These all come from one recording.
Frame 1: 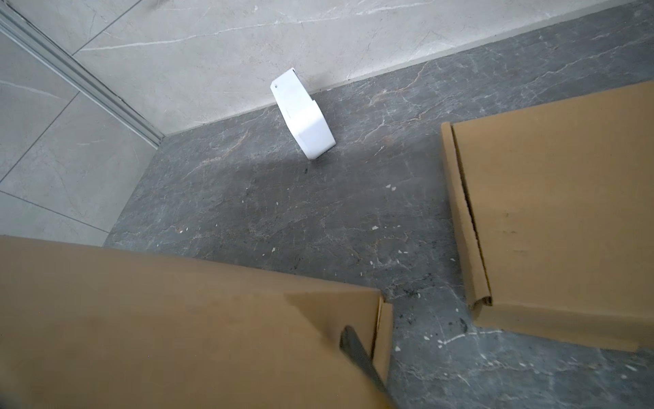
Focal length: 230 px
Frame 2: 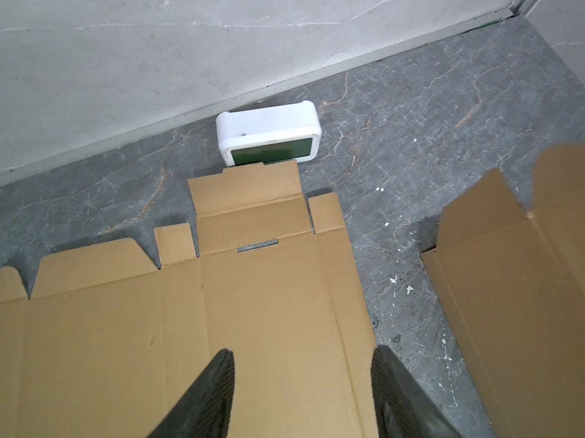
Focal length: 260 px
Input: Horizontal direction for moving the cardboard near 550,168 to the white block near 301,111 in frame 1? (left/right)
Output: Left
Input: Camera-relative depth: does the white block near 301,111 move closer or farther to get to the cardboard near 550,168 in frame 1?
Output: Closer
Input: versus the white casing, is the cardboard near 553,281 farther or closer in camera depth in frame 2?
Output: Closer
